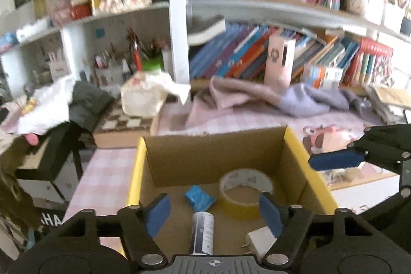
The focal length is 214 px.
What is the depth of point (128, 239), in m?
0.07
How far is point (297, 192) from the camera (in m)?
0.31
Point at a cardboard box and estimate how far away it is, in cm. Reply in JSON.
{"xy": [215, 154], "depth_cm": 34.3}
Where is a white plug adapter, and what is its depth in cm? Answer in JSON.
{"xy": [259, 240], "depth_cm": 27.1}
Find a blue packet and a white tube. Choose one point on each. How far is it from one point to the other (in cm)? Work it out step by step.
Blue packet: at (199, 200), depth ≈ 33.8 cm
White tube: at (202, 232), depth ≈ 27.7 cm
Difference in the image plane ≈ 3.3 cm
Depth difference = 33.8 - 27.7 = 6.1 cm
Straight-line distance = √(difference in the image plane² + depth difference²) = √(3.3² + 6.1²) = 6.9 cm
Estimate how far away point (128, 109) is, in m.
0.46
